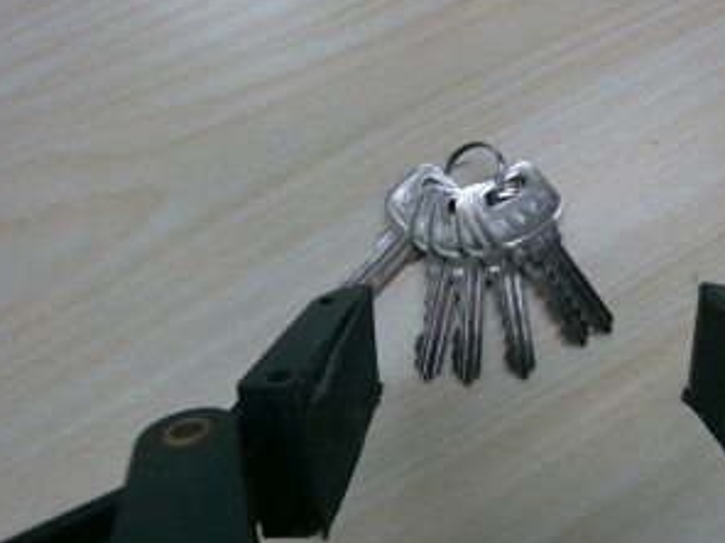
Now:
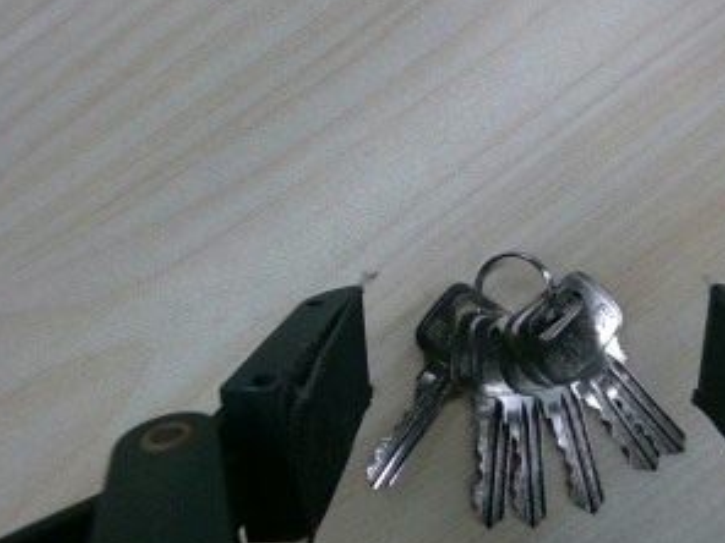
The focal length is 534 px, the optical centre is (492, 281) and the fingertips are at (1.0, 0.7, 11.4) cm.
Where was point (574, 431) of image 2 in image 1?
[511, 296]
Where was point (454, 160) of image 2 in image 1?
[439, 82]
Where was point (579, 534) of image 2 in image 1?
[508, 398]
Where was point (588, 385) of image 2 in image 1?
[526, 255]
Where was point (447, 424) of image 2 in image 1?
[404, 282]
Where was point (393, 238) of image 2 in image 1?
[377, 135]
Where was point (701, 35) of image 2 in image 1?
[660, 15]
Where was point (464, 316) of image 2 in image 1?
[427, 190]
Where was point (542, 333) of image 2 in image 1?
[492, 206]
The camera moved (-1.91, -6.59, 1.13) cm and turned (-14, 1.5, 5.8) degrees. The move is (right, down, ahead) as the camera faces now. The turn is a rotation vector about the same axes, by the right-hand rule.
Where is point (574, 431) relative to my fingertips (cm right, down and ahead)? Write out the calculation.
Match in image 1: (511, 296)
Lens distortion: small
Corrected for the turn = (511, 296) rotated by (14, -1.5, -5.8) degrees = (492, 163)
Disparity in y = 163 − 431 = -268 px
Pixels from centre = 163 − 281 = -118 px
Depth = (focal length × move down − pixels from centre × move ahead) / disparity = (534 × (-6.59) − (-118) × 1.13) / (-268) = (-3519.06 − (-133.34)) / (-268) = -3385.72 / (-268) = 12.6 cm
Right of the camera = (x − centre x) × depth / focal length = (574 − 492) × 12.6 / 534 = 1.9 cm
Down from the camera = (y − centre y) × depth / focal length = (431 − 281) × 12.6 / 534 = 3.5 cm
Offset = (right, down, depth) − fingertips = (1.9, 3.5, 12.6) − (1.0, 0.7, 11.4) = (0.9, 2.8, 1.2) cm
Is that point where the fingertips would close? no
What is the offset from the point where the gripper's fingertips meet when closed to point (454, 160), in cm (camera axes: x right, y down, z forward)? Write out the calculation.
Match in image 1: (439, 82)
Lens distortion: small
Corrected for the turn = (439, 82) rotated by (14, -1.5, -5.8) degrees = (387, -78)
Disparity in y = -78 − 160 = -238 px
Pixels from centre = -78 − 281 = -359 px
Depth = (focal length × move down − pixels from centre × move ahead) / disparity = (534 × (-6.59) − (-359) × 1.13) / (-238) = (-3519.06 − (-405.67)) / (-238) = -3113.39 / (-238) = 13.1 cm
Right of the camera = (x − centre x) × depth / focal length = (454 − 492) × 13.1 / 534 = -0.9 cm
Down from the camera = (y − centre y) × depth / focal length = (160 − 281) × 13.1 / 534 = -3.0 cm
Offset = (right, down, depth) − fingertips = (-0.9, -3.0, 13.1) − (1.0, 0.7, 11.4) = (-1.9, -3.7, 1.7) cm
Is that point where the fingertips would close? no
